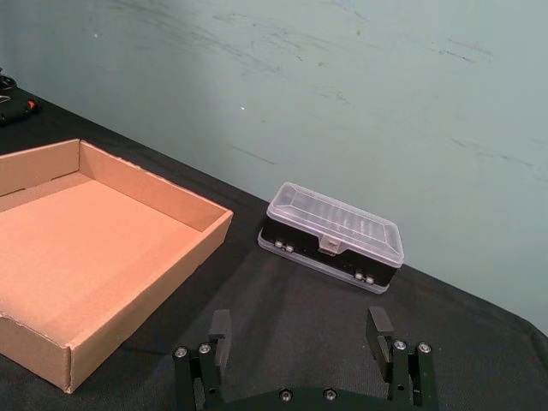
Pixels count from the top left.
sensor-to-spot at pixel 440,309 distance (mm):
395
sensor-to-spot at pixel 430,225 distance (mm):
683
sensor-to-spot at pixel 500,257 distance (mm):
658
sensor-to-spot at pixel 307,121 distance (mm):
690
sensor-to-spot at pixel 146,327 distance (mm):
247
